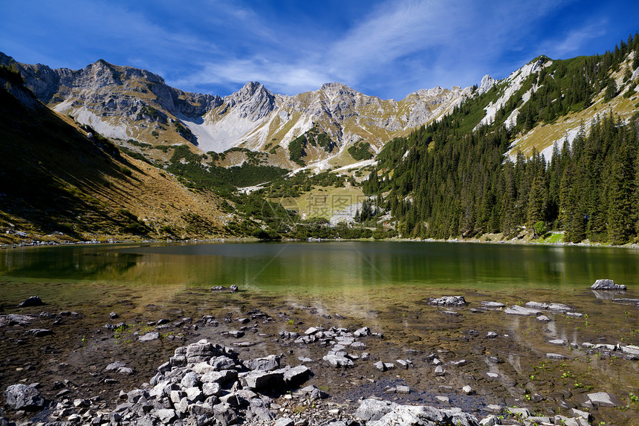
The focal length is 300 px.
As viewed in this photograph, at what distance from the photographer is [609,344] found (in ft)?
42.7

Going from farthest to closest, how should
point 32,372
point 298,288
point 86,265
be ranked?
point 86,265
point 298,288
point 32,372

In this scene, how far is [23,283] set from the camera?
2622cm

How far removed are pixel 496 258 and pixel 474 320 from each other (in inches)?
1832

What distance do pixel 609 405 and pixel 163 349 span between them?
51.0 ft

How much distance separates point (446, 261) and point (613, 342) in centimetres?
4160

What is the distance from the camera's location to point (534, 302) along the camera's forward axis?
2084 centimetres

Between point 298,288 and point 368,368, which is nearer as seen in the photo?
point 368,368

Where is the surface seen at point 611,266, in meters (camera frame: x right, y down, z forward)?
(40.46, 7.42, 40.94)

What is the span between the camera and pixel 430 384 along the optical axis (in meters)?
9.76

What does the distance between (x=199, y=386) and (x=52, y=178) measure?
97800 millimetres

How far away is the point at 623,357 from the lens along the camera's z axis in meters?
11.6

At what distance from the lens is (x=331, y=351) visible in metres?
12.5

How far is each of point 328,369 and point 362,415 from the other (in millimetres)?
3365

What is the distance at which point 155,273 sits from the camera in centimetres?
3509

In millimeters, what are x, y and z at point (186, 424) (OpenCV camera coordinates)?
(-3332, 5302, 7414)

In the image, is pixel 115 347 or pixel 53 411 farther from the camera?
pixel 115 347

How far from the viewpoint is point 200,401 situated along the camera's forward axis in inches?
324

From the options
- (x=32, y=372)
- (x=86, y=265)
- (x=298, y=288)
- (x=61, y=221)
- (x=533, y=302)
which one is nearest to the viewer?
(x=32, y=372)

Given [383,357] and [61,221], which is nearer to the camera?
[383,357]

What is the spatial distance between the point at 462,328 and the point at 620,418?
319 inches

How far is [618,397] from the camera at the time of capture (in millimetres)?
8820

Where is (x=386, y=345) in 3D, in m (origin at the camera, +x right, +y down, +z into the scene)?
(3.03, 6.03, 13.45)
